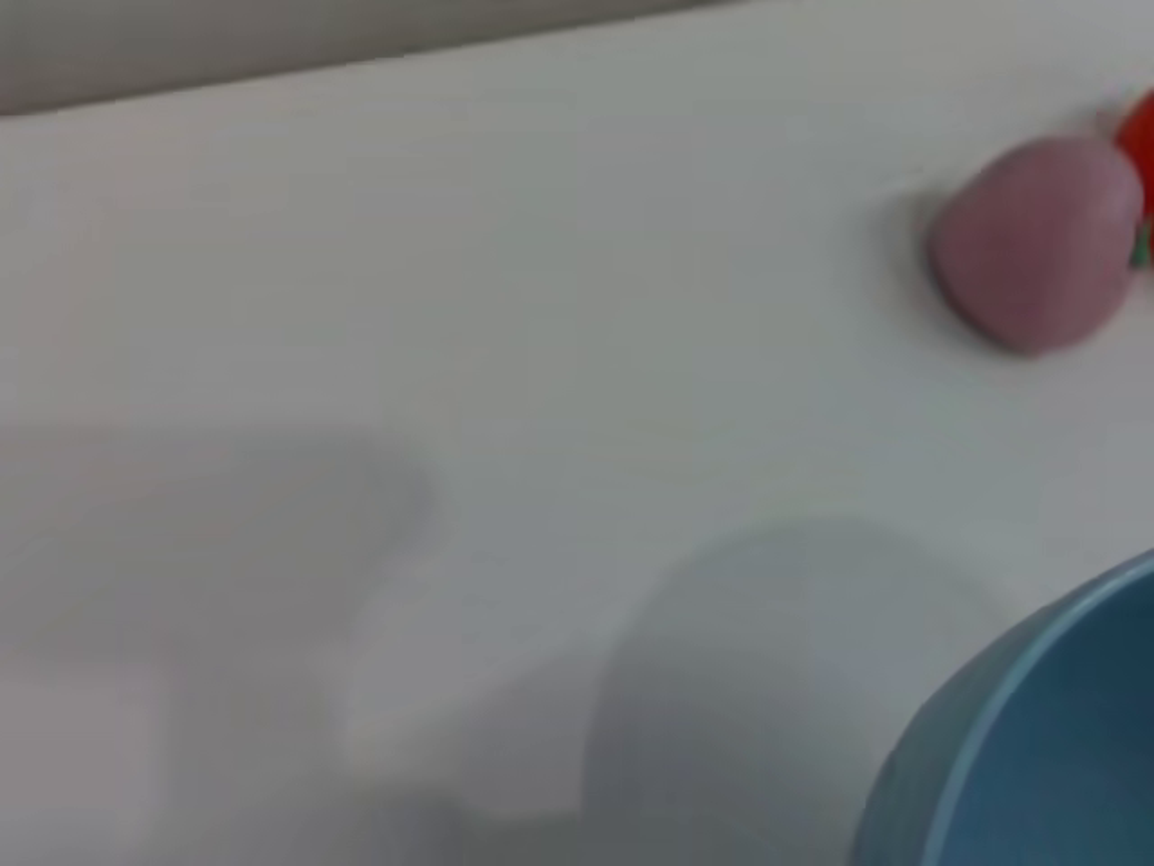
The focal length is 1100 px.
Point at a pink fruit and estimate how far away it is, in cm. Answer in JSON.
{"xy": [1037, 244], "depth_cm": 32.2}
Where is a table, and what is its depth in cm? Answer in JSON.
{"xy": [453, 271], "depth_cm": 29.8}
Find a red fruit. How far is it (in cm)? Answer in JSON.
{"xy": [1136, 136], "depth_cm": 39.2}
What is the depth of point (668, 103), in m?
0.354
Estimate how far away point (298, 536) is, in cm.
25.1
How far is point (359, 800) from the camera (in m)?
0.229
